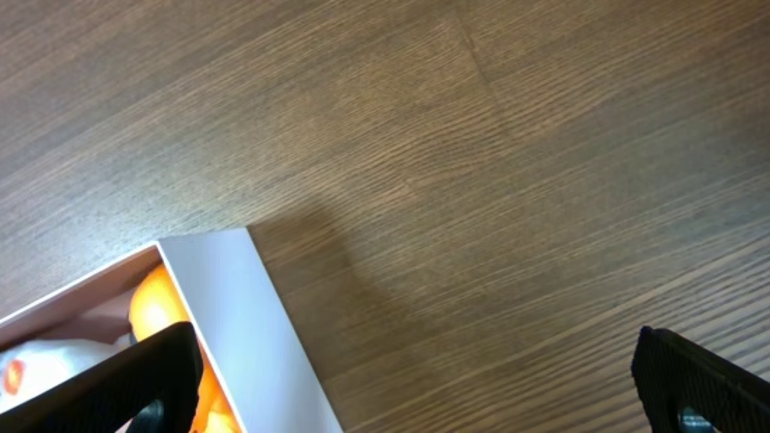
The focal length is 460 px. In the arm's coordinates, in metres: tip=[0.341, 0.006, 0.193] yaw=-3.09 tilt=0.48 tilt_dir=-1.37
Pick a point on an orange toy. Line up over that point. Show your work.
Orange toy: at (157, 307)
Spot straight below the gripper: (453, 246)
Error right in the picture ≈ -0.164 m
Error up in the picture ≈ -0.031 m
Picture right, in the arm's axes = (cos(yaw), sin(yaw)) = (cos(-3.09), sin(-3.09)) = (-0.999, -0.052)
Picture up, in the arm's axes = (-sin(yaw), cos(yaw)) = (0.052, -0.999)
Move = error right · picture right + error up · picture up = -0.164 · (-0.999, -0.052) + (-0.031) · (0.052, -0.999) = (0.162, 0.039) m
Goal = tip + move = (0.341, 0.006) + (0.162, 0.039) = (0.503, 0.045) m
Distance to move = √(0.162² + 0.039²) = 0.167 m
Lined up already (within 0.02 m)? 0.167 ≥ 0.02, so no
